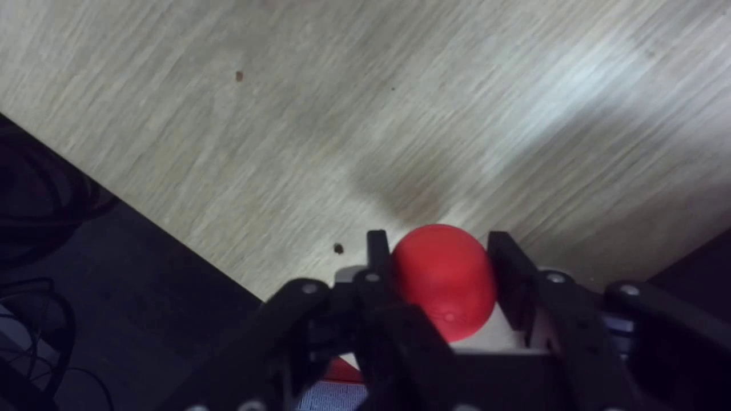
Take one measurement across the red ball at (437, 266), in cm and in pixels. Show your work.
True span ≈ 4.1 cm
Edge pixels: (406, 235), (489, 318)
Span in pixels = sqrt((489 - 406)^2 + (318 - 235)^2) = 117 px
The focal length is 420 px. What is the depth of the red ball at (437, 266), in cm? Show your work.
Distance from the camera = focal length * true span / span in pixels = 420 * 4.1 / 117 = 14.7 cm
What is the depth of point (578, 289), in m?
0.123
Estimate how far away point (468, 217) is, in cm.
19.3
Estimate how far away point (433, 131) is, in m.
0.180
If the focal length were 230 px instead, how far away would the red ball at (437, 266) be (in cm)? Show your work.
Distance from the camera = focal length * true span / span in pixels = 230 * 4.1 / 117 = 8.1 cm
